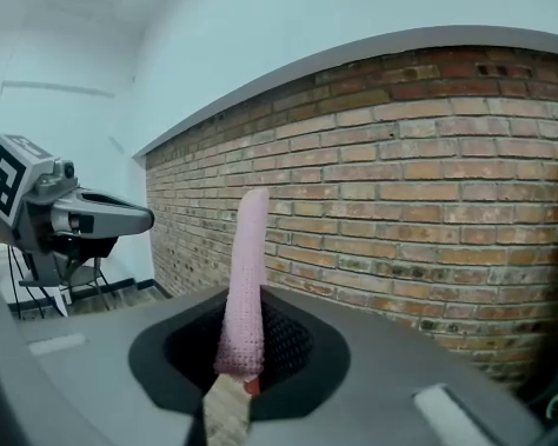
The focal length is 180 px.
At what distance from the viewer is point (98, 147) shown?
1.08 meters

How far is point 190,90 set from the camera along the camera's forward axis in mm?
672

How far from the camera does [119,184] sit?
1310 mm

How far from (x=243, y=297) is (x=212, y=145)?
0.95 meters

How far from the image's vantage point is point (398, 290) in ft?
1.68

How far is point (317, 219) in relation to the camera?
0.62m

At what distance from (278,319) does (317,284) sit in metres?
0.63

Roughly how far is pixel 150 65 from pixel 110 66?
2.463 ft

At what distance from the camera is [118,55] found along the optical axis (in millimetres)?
939

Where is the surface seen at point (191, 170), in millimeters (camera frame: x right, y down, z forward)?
(-547, -330, 990)

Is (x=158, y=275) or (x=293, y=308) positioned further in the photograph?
(x=158, y=275)

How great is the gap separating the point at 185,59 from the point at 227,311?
1.23 meters

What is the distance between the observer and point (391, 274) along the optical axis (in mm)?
521

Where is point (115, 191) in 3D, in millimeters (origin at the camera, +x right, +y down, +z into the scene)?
(-1608, -278, 1295)

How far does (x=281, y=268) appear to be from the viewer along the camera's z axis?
0.74 metres

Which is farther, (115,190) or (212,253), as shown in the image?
(115,190)

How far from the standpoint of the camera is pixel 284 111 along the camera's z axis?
60.9cm

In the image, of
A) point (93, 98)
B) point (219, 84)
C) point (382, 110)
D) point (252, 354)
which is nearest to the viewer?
point (252, 354)

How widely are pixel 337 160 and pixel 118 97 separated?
7.248ft

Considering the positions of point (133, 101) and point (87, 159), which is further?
point (133, 101)

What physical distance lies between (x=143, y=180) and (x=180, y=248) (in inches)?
38.34

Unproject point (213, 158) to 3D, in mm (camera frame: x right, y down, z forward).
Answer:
(-344, -346, 861)

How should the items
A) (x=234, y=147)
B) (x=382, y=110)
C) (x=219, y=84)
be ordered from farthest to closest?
(x=234, y=147), (x=219, y=84), (x=382, y=110)
